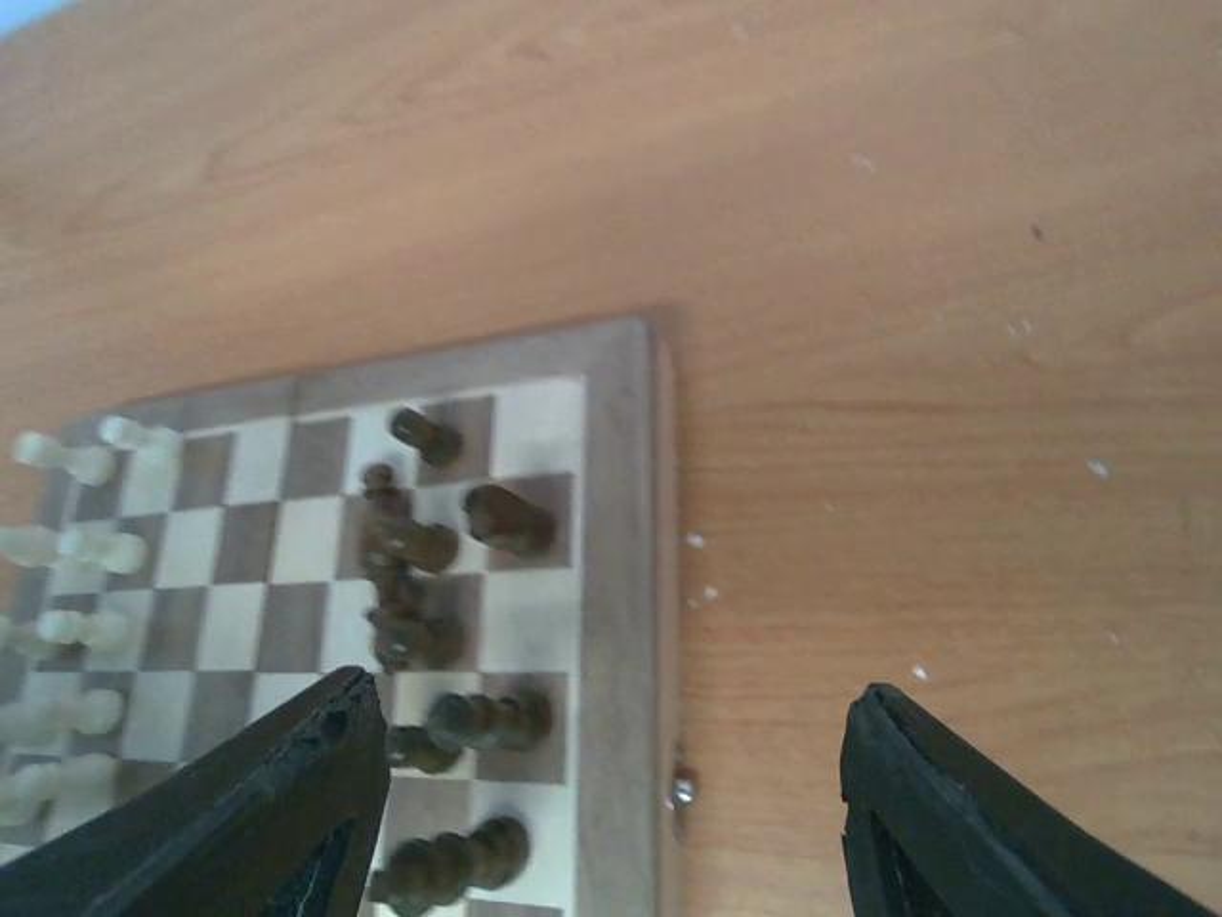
Width-wise, the dark brown rook at (516, 526) comes in at 1.7 centimetres.
Depth-wise, of the pawn at (90, 463) and the board, the nearer is the board.
The distance from the camera to the dark brown rook at (516, 526) is 21.1 centimetres.
